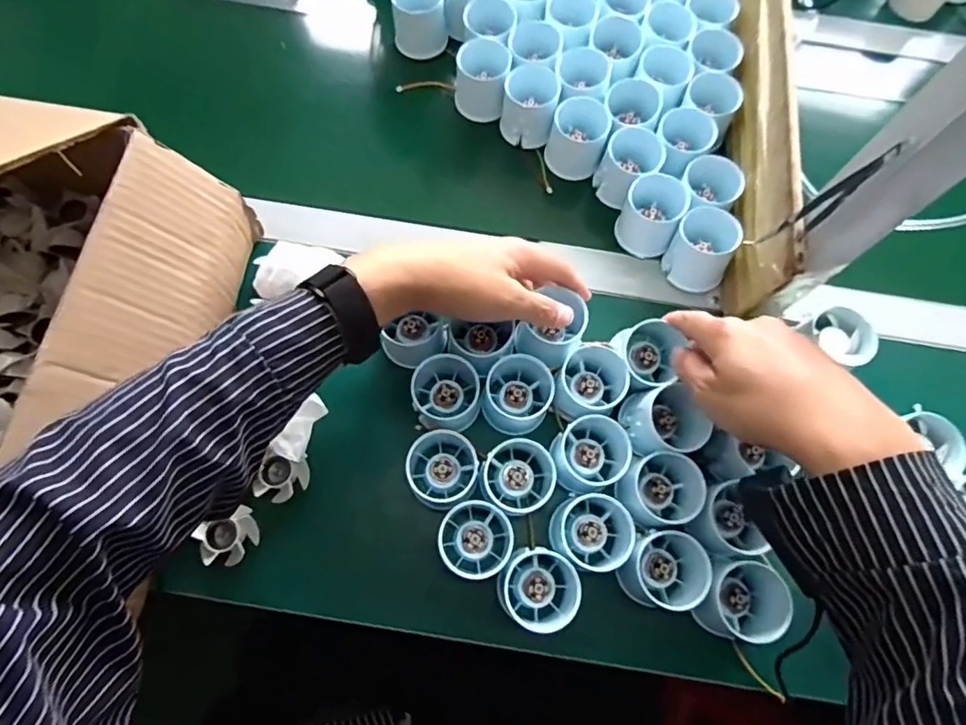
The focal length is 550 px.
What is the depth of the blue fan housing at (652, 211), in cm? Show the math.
Opposite edges: (672, 176), (629, 254)
Real span ≈ 8.0 cm
Apparent span = sqrt((672 - 629)^2 + (254 - 176)^2) = 89 px
Depth = focal length * real span / apparent span = 550 * 8.0 / 89 = 49.4 cm
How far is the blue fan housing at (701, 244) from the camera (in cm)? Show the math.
Opposite edges: (723, 209), (679, 289)
Real span ≈ 7.9 cm
Apparent span = sqrt((723 - 679)^2 + (289 - 209)^2) = 91 px
Depth = focal length * real span / apparent span = 550 * 7.9 / 91 = 47.7 cm
